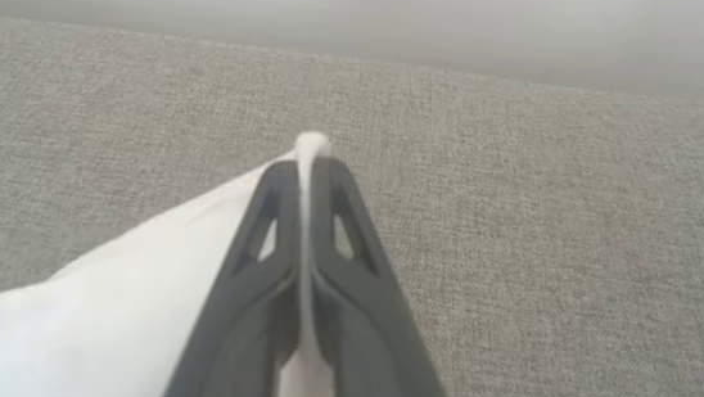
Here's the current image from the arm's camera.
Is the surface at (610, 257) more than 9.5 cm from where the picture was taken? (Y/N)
Y
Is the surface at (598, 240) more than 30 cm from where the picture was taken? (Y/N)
N
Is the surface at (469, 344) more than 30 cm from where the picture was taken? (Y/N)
N
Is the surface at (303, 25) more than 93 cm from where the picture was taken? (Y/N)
N
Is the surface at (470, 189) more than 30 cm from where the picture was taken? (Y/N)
N
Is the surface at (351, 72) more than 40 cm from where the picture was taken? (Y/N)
N
